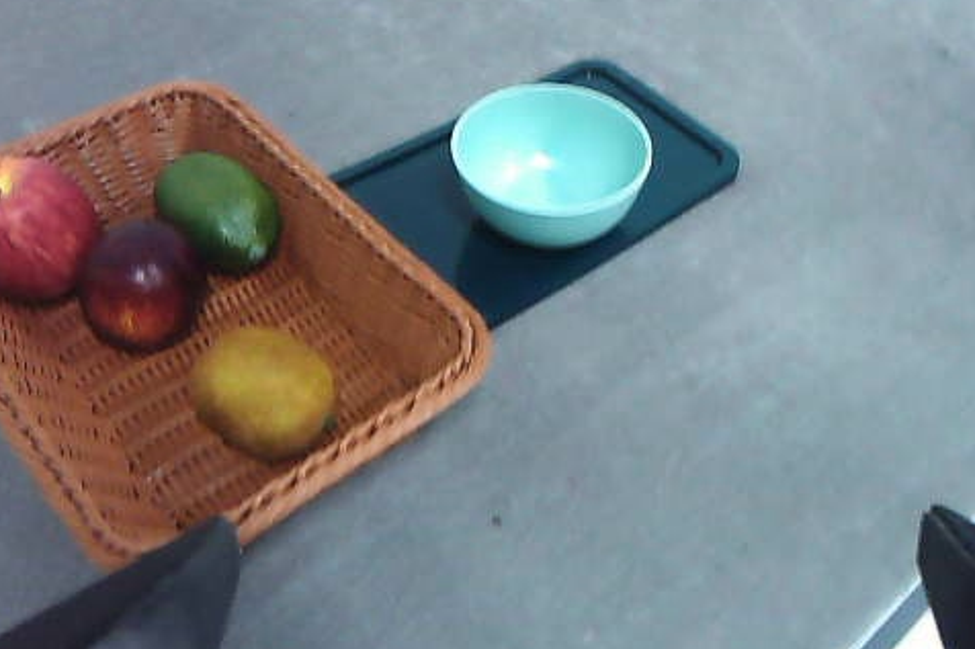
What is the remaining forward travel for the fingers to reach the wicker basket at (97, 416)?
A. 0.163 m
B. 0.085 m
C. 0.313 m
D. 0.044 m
C
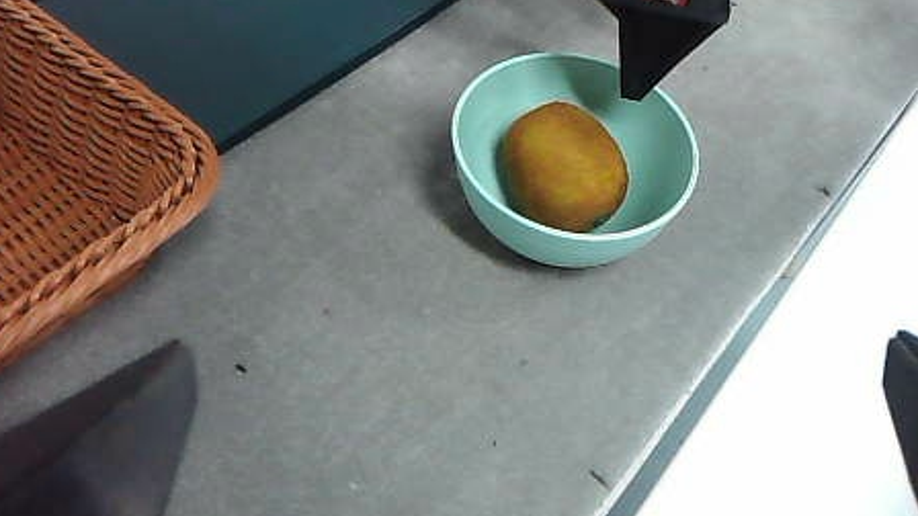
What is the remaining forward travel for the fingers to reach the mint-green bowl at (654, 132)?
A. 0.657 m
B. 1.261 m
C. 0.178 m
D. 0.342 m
D
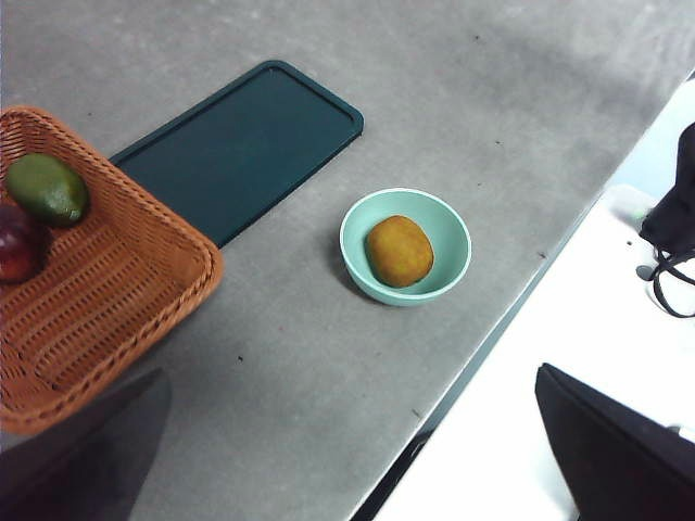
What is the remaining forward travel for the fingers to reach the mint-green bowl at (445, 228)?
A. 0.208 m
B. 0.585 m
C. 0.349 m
C
